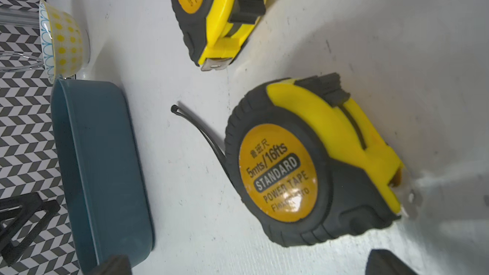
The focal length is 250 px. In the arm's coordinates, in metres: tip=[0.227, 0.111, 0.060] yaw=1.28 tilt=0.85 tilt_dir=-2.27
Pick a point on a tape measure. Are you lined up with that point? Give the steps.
Tape measure: at (308, 162)
Going straight down, the gripper lands at: (275, 234)
Offset right in the picture ≈ 0.016 m
Offset up in the picture ≈ 0.036 m
Picture right, in the arm's axes = (cos(yaw), sin(yaw)) = (cos(1.28), sin(1.28)) = (0.287, 0.958)
Picture up, in the arm's axes = (-sin(yaw), cos(yaw)) = (-0.958, 0.287)
Move = offset right * picture right + offset up * picture up = 0.016 * (0.287, 0.958) + 0.036 * (-0.958, 0.287) = (-0.030, 0.026) m
Target = tip + move = (0.227, 0.111) + (-0.030, 0.026) = (0.197, 0.137) m
Length of the move = sqrt((-0.030)^2 + 0.026^2) = 0.040 m
Lined up (within 0.02 m)? 0.040 >= 0.02, so no
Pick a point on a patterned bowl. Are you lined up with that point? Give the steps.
Patterned bowl: at (65, 43)
Going straight down, the gripper lands at: (275, 234)
Offset right in the picture ≈ -0.372 m
Offset up in the picture ≈ 0.106 m
Picture right, in the arm's axes = (cos(yaw), sin(yaw)) = (cos(1.28), sin(1.28)) = (0.287, 0.958)
Picture up, in the arm's axes = (-sin(yaw), cos(yaw)) = (-0.958, 0.287)
Move = offset right * picture right + offset up * picture up = -0.372 * (0.287, 0.958) + 0.106 * (-0.958, 0.287) = (-0.208, -0.326) m
Target = tip + move = (0.227, 0.111) + (-0.208, -0.326) = (0.019, -0.215) m
Length of the move = sqrt((-0.208)^2 + (-0.326)^2) = 0.387 m
Lined up (within 0.02 m)? 0.387 >= 0.02, so no
